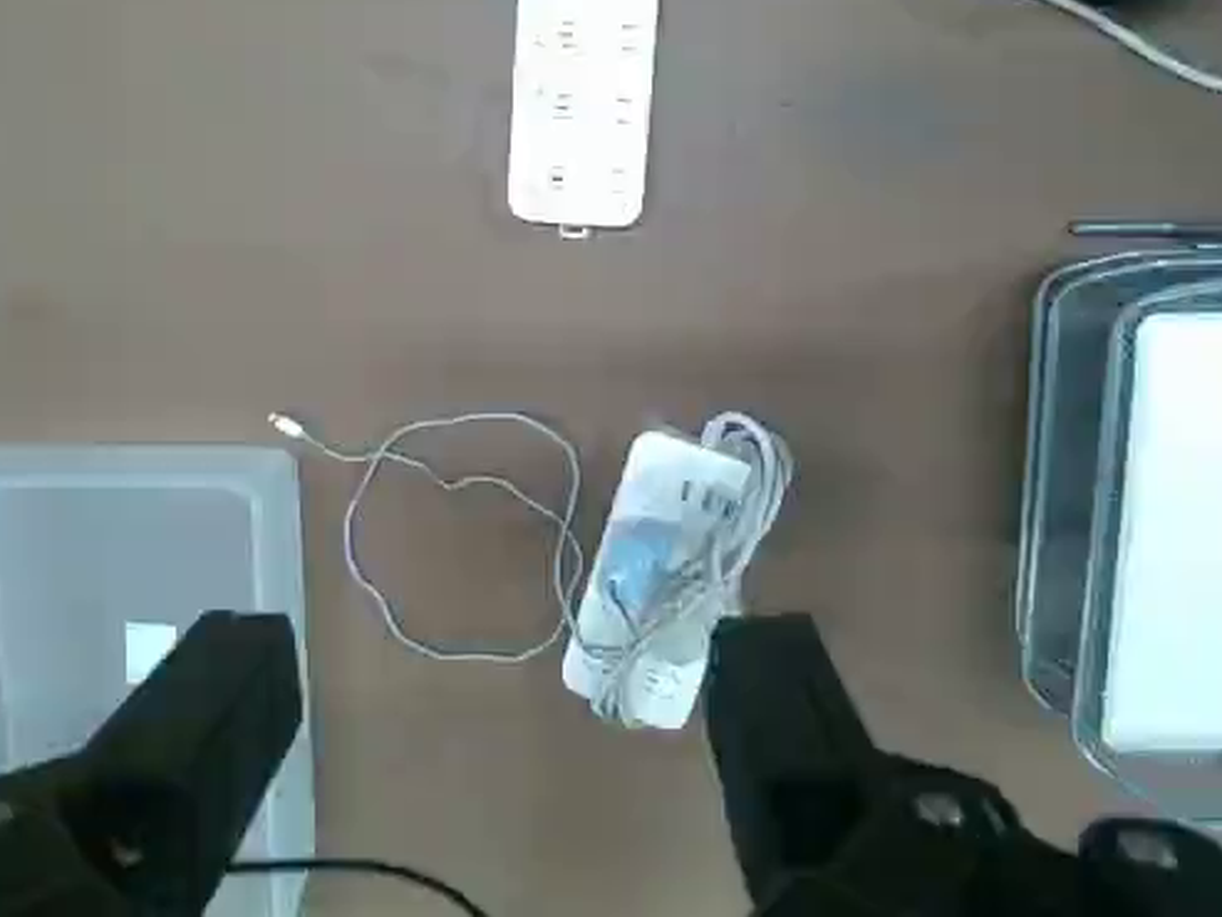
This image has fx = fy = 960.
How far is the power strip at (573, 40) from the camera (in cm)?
55.8
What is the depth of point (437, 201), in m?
0.599
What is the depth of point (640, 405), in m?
0.618
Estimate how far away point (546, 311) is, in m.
0.609
